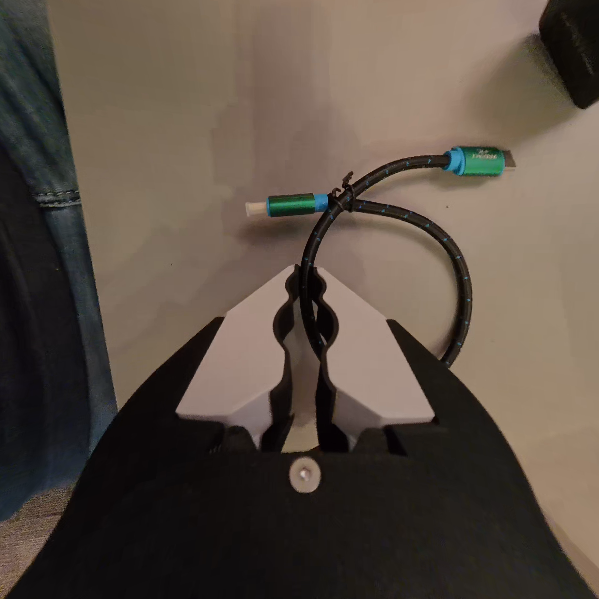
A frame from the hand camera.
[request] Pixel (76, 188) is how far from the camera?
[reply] 8.1 inches
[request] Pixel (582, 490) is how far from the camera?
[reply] 6.4 inches
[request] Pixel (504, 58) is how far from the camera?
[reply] 6.2 inches
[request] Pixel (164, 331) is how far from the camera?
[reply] 6.7 inches
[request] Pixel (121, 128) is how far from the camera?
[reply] 6.6 inches
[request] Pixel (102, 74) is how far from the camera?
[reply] 6.6 inches
